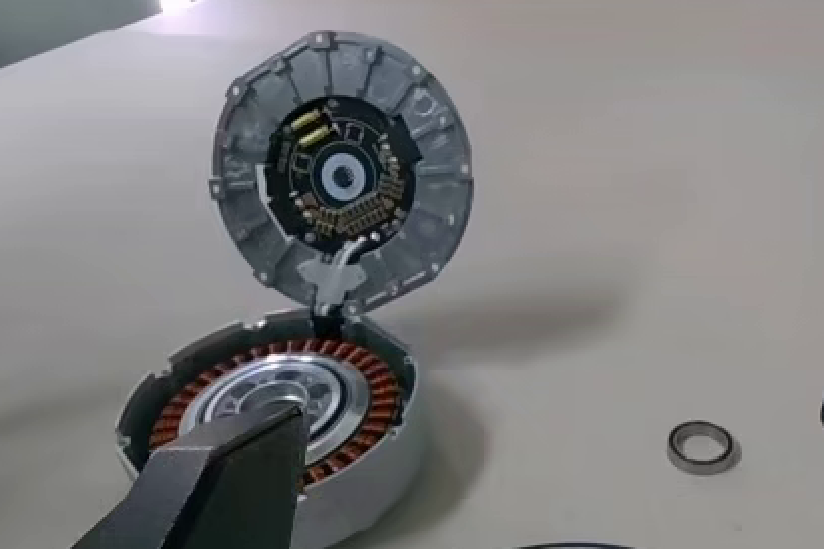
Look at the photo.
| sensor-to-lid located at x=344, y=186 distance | 26.5 centimeters |
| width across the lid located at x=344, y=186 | 8.8 centimeters |
